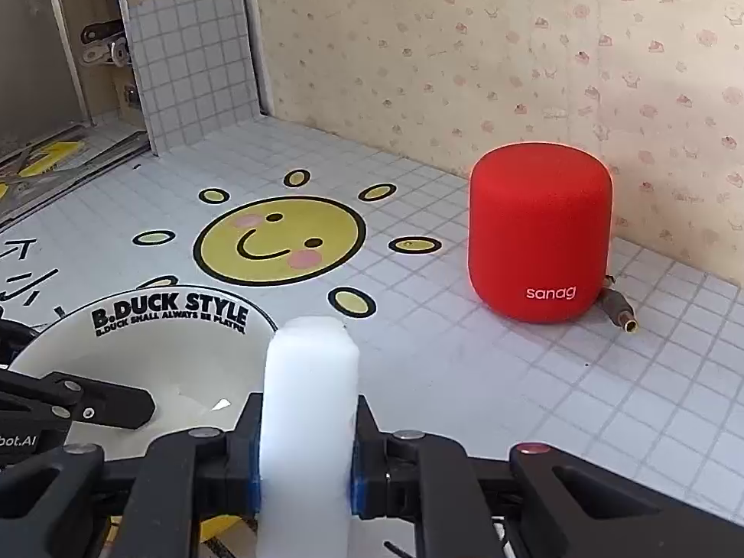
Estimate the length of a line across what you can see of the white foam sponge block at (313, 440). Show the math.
True span ≈ 1.7 cm
Opposite edges: (260, 437), (353, 443)
Span in pixels = √((353 − 260)² + (443 − 437)²) = 93 px
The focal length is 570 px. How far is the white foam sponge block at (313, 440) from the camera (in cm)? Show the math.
Distance = focal length × true span / span in pixels = 570 × 1.7 / 93 = 10.4 cm
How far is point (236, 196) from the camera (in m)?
0.47
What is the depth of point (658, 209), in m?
0.32
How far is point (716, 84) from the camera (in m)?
0.25
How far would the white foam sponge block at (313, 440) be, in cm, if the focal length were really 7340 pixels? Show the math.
Distance = focal length × true span / span in pixels = 7340 × 1.7 / 93 = 134.2 cm
